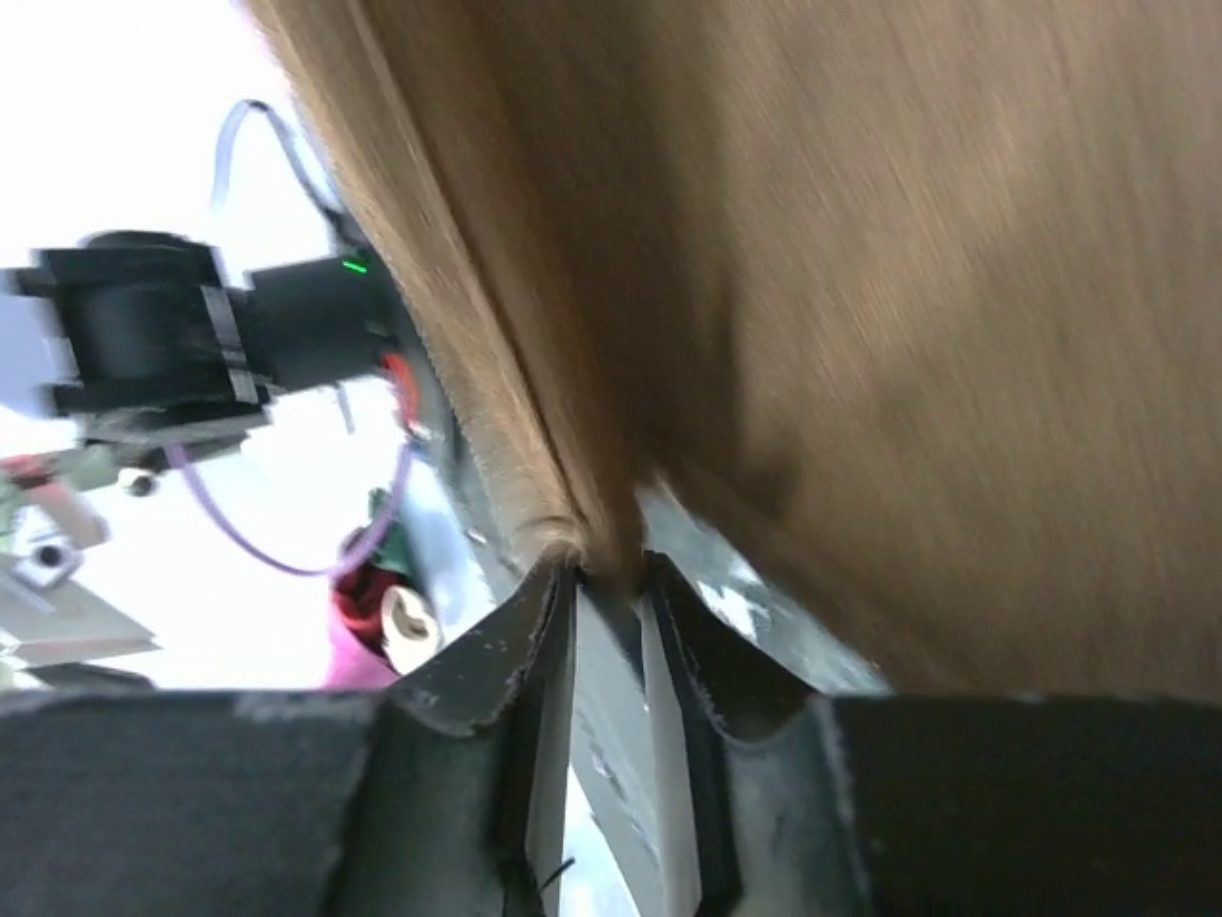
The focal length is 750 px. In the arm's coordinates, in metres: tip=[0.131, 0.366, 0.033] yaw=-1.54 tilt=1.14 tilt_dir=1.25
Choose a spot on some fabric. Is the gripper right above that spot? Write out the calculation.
Fabric: at (854, 276)
Where the gripper would land: (609, 564)
Gap right in the image ≈ 0.034 m
Gap up in the image ≈ 0.065 m
Image right, in the arm's axes = (cos(yaw), sin(yaw)) = (cos(-1.54), sin(-1.54)) = (0.031, -1.000)
Image up, in the arm's axes = (-sin(yaw), cos(yaw)) = (1.000, 0.031)
Move = gap right × image right + gap up × image up = 0.034 × (0.031, -1.000) + 0.065 × (1.000, 0.031) = (0.066, -0.032) m
Target = tip + move = (0.131, 0.366) + (0.066, -0.032) = (0.197, 0.334) m
Length of the move = √(0.066² + (-0.032)²) = 0.073 m
Lined up (within 0.02 m)? 0.073 ≥ 0.02, so no
